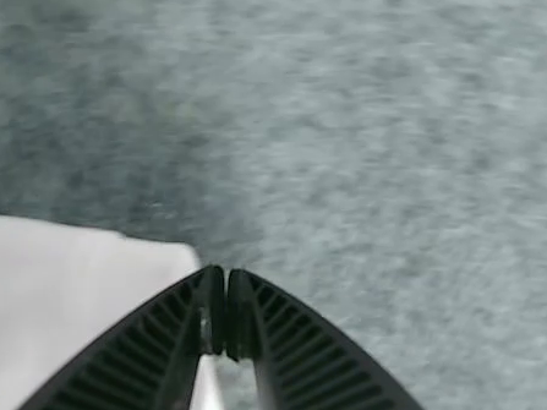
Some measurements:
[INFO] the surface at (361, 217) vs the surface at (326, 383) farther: surface at (361, 217)
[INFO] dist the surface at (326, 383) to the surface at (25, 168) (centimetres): 10
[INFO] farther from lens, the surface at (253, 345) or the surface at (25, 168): surface at (25, 168)
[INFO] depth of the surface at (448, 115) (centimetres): 15
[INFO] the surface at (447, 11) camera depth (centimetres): 15
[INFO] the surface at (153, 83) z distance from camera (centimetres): 15
